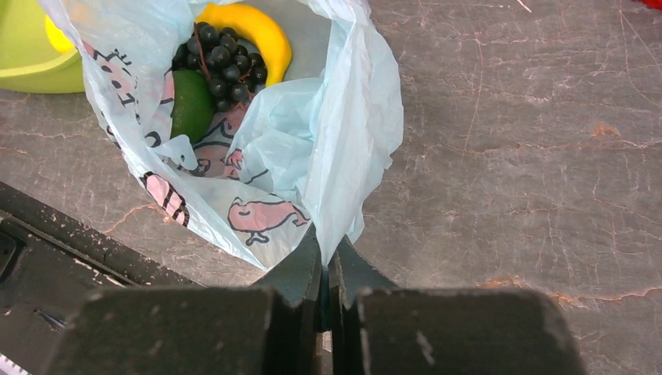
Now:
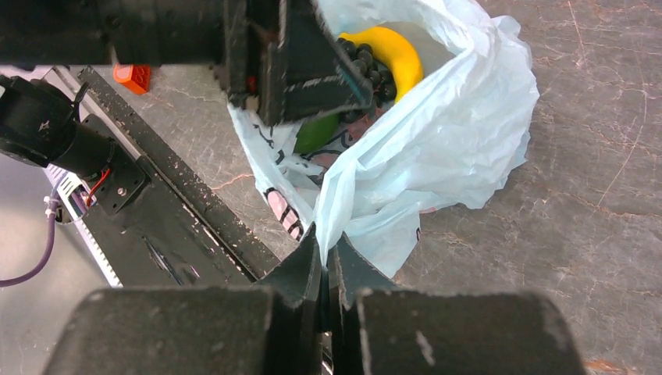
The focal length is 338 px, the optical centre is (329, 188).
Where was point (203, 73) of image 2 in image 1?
[53, 107]
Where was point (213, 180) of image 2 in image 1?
[102, 223]
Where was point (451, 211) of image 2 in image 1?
hidden
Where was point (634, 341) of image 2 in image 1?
[512, 255]
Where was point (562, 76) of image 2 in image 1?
[412, 38]
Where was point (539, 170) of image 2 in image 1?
[413, 130]
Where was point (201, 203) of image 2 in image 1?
[98, 250]
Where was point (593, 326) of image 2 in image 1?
[483, 252]
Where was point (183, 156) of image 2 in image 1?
[57, 206]
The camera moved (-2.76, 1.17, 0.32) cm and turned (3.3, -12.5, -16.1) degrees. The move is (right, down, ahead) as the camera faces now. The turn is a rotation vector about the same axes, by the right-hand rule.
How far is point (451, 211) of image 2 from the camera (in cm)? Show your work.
Match in image 1: hidden, so can't triangulate
Depth by eye: about 30.5 cm
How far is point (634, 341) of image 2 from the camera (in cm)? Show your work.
Match in image 1: (512, 255)
Lens distortion: small
With the camera's turn undone = (512, 255) rotated by (-3.3, 12.5, 16.1) degrees = (590, 356)
Shift in x = 590 - 634 = -44 px
Pixels from centre = 590 - 329 = 261 px
Depth = (focal length * move right - pixels from centre * move ahead) / shift = (338 * (-2.76) - 261 * 0.32) / (-44) = (-932.88 - 83.52) / (-44) = -1016.4 / (-44) = 23.1 cm
